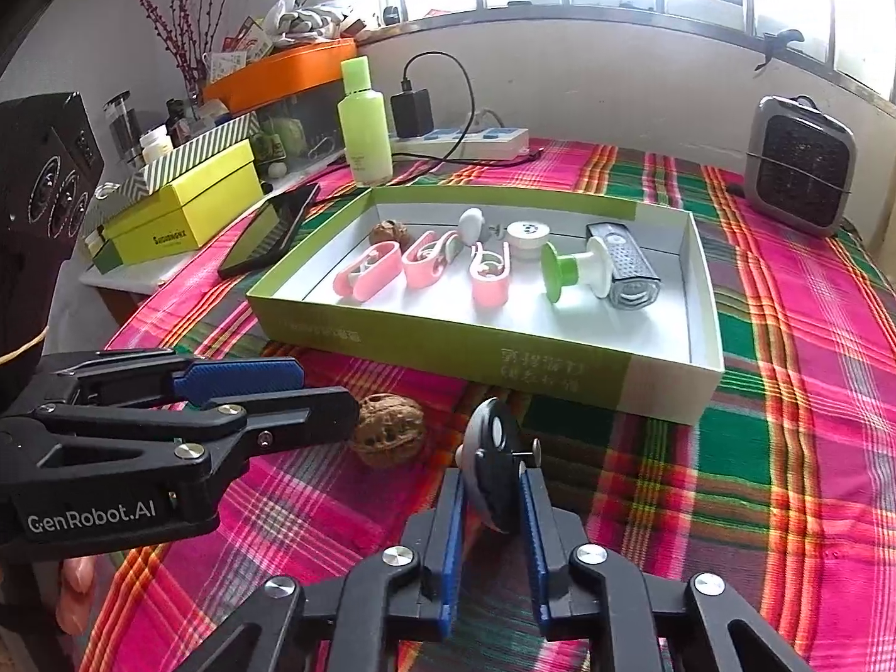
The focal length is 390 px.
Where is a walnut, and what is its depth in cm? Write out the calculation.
Pixel: (391, 423)
Endpoints: (382, 468), (397, 395)
Apparent size = √((397 − 382)² + (468 − 395)²) = 75 px
True size ≈ 2.9 cm
Depth = focal length × true size / apparent size = 390 × 2.9 / 75 = 15.1 cm
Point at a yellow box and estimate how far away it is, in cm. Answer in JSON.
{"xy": [178, 219], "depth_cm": 32.4}
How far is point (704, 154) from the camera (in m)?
0.446
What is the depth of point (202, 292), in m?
0.275
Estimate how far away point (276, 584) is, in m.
0.063
